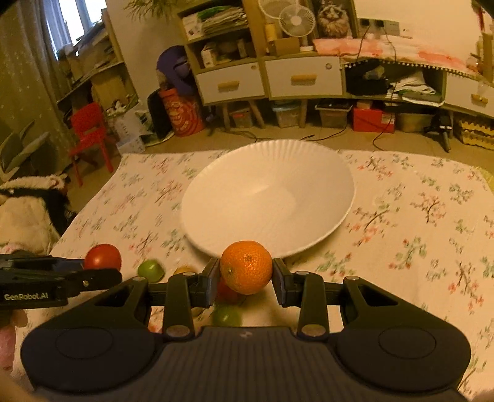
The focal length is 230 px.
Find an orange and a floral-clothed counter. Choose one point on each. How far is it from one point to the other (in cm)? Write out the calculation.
Orange: pixel (246, 267), depth ≈ 13.3 cm
Floral-clothed counter: pixel (416, 216), depth ≈ 22.3 cm
Difference across the image ≈ 21.0 cm
Depth difference = 22.3 - 13.3 = 9.0 cm
Distance = sqrt(difference across the image^2 + depth difference^2) = sqrt(21.0^2 + 9.0^2) = 22.8 cm
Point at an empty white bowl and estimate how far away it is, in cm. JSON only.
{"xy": [268, 198], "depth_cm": 30.7}
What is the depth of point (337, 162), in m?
0.27
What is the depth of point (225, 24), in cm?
84.1
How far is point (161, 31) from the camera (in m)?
1.16
